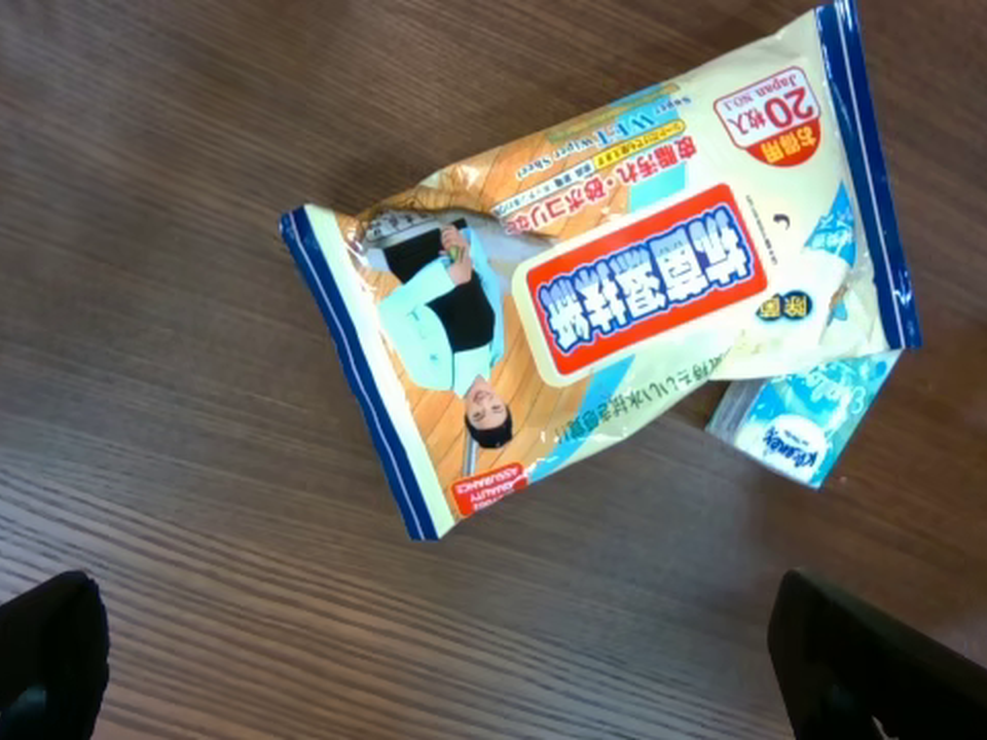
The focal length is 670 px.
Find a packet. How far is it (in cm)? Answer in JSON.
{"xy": [554, 286], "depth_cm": 24.6}
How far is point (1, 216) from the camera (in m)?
0.240
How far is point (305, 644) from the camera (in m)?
0.300
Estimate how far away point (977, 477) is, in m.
0.336
